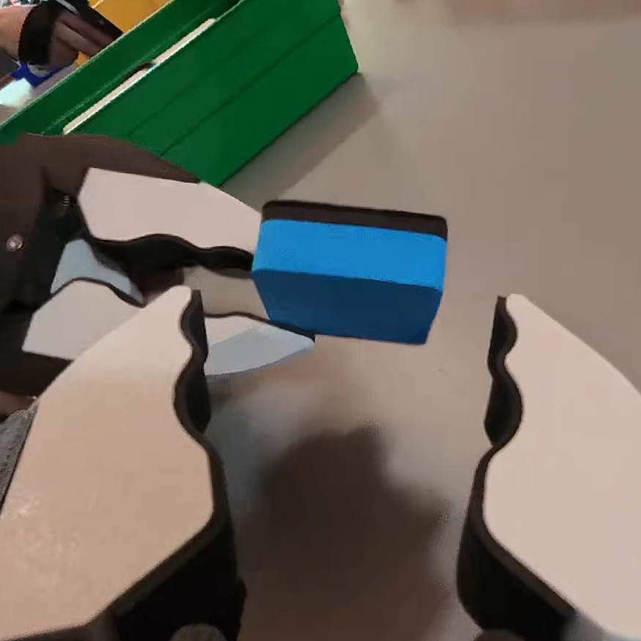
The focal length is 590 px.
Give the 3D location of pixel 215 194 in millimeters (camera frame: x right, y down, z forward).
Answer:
(-35, -43, 205)

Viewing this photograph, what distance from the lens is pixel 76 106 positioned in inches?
23.56

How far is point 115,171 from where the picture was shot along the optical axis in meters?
0.213

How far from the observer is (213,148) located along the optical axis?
473mm

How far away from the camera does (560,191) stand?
0.935 ft

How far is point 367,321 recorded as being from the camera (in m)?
0.170

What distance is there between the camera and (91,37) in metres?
0.784

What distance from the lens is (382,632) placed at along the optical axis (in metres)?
0.185

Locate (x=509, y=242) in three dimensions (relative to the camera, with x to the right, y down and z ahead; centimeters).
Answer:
(9.2, -3.7, 27.7)

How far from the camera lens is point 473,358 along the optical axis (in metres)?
0.241

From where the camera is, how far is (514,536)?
71 millimetres
